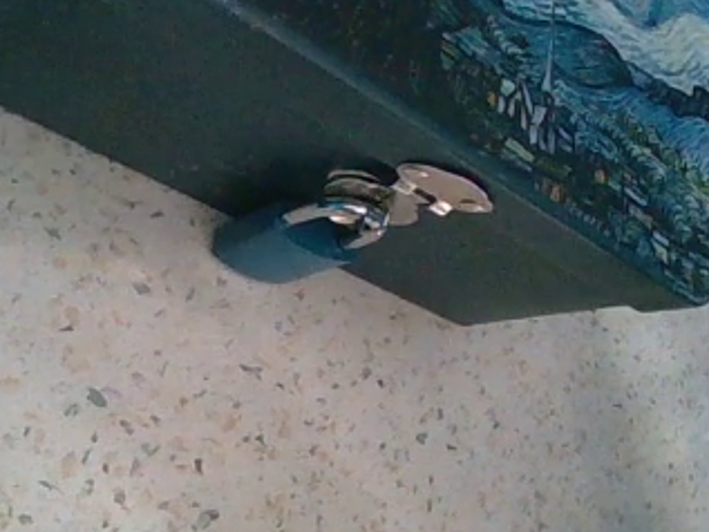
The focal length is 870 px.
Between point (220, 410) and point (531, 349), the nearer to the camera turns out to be point (220, 410).
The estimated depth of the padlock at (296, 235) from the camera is 19.3 cm.
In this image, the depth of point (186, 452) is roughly 19.6 cm.
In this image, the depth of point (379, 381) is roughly 23.8 cm.
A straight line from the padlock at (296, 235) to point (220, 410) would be 4.6 cm long.
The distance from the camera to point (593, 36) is 19.3 cm.
